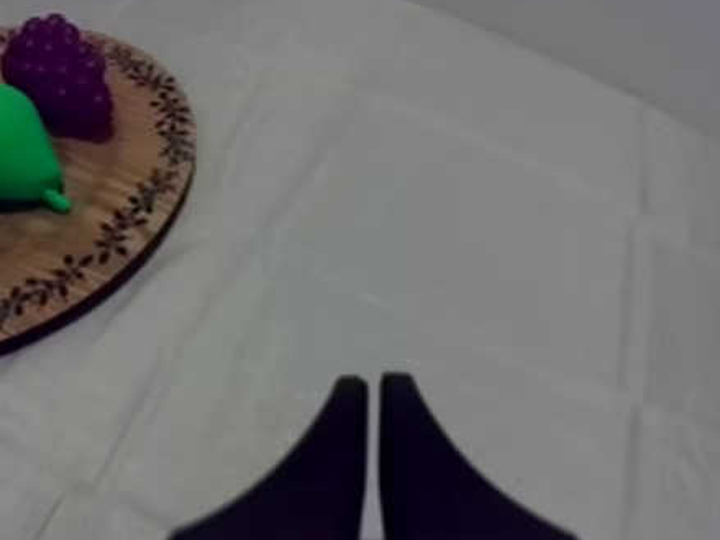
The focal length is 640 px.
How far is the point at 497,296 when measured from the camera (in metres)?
0.36

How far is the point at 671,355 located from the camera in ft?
1.18

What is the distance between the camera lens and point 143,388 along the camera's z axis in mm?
284

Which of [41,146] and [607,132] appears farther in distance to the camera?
[607,132]

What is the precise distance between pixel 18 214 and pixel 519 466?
30.4cm

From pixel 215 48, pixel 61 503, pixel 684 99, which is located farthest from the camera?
pixel 684 99

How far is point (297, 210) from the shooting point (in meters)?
0.38

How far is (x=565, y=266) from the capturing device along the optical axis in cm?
39.2

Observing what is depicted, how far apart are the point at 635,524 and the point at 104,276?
29.6cm

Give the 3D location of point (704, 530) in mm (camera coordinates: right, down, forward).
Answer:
(179, 138, 279)

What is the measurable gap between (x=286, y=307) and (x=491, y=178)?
0.616 ft

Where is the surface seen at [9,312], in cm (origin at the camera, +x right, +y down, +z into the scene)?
(-17.6, 2.1, 28.3)

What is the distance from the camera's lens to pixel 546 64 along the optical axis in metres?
0.57

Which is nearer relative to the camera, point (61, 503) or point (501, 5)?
point (61, 503)

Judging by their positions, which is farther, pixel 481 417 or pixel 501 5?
pixel 501 5

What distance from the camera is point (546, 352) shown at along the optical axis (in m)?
0.34

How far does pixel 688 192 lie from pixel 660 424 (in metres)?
0.25

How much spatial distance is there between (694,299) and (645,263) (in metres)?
0.04

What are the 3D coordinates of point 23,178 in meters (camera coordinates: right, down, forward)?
(-0.186, -0.050, 0.314)

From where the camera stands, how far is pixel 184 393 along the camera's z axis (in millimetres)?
285

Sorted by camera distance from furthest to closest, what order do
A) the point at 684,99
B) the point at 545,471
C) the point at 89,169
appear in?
the point at 684,99 > the point at 89,169 > the point at 545,471

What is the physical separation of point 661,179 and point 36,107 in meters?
0.48

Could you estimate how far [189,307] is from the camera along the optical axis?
31.9 centimetres
